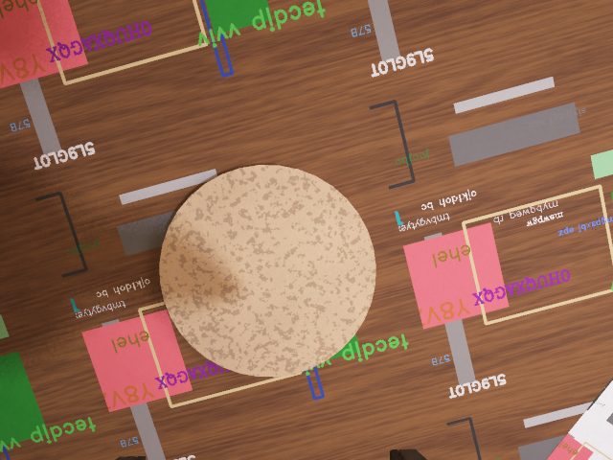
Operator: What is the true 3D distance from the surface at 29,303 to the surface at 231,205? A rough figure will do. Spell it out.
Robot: Four inches
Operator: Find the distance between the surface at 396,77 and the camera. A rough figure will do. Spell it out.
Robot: Eight inches
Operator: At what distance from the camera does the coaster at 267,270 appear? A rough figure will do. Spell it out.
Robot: Eight inches
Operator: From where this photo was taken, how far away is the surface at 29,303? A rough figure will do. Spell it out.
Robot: Eight inches
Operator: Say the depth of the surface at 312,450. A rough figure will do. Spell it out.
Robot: Nine inches
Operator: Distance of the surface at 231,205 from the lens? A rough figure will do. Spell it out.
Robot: Eight inches
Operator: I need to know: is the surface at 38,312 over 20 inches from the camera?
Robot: No
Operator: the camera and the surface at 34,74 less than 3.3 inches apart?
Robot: No
